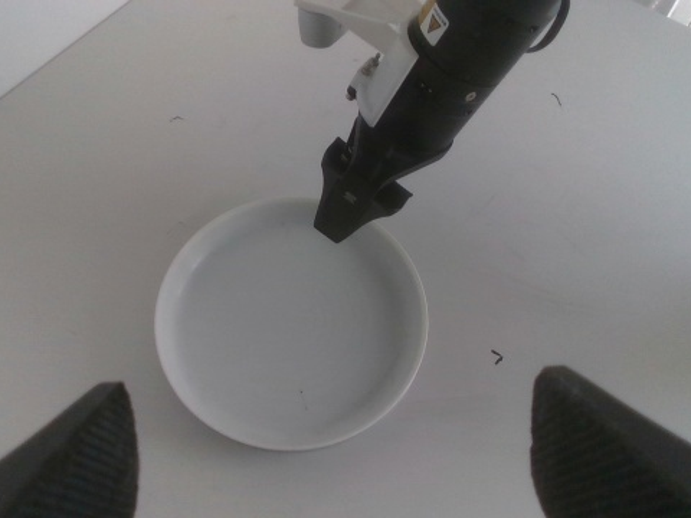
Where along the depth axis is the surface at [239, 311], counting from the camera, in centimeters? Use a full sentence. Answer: Judging by eye, the surface at [239, 311] is 48.4 cm from the camera.
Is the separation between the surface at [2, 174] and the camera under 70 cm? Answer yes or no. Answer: Yes.
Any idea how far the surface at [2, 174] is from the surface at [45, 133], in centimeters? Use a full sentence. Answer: A straight line from the surface at [2, 174] to the surface at [45, 133] would be 5.4 cm long.
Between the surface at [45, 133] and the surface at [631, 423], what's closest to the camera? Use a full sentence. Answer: Comparing how far the surface at [45, 133] and the surface at [631, 423] are from the camera, the nearer is the surface at [631, 423].
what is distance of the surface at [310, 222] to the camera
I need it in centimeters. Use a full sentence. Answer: The camera sees the surface at [310, 222] at a depth of 52.4 cm.
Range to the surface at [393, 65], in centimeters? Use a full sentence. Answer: The range from the camera to the surface at [393, 65] is 33.7 cm.
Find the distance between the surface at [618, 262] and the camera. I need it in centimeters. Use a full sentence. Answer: The camera is separated from the surface at [618, 262] by 51.2 cm.
